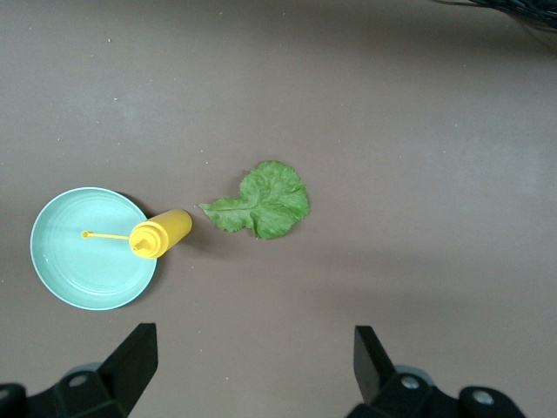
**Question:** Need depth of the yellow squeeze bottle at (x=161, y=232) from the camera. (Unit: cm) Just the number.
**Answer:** 42.8

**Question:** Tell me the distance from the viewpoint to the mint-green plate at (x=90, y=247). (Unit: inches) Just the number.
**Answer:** 21.7

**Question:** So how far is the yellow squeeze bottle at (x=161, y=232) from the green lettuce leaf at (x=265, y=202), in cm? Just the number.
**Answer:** 17.7

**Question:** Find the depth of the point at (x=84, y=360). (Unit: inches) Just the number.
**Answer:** 22.6

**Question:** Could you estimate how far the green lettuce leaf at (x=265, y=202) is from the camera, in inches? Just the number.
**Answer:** 21.3

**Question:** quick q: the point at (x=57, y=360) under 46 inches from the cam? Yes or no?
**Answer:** Yes.

